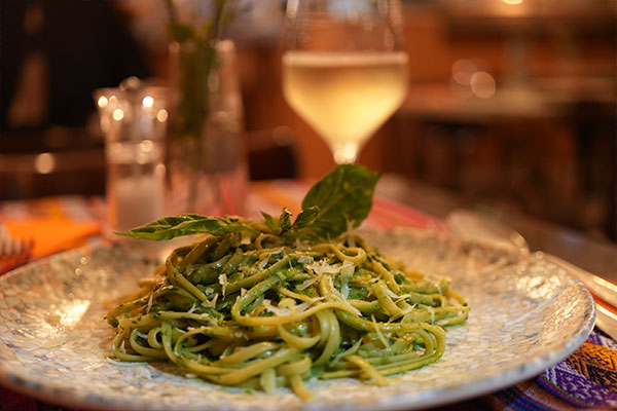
The estimate for the length of the basil sprig garnish is 0.131 metres.
The estimated width of the glass vase is 0.049 metres.
The estimated depth of the glass vase from the camera is 0.702 metres.
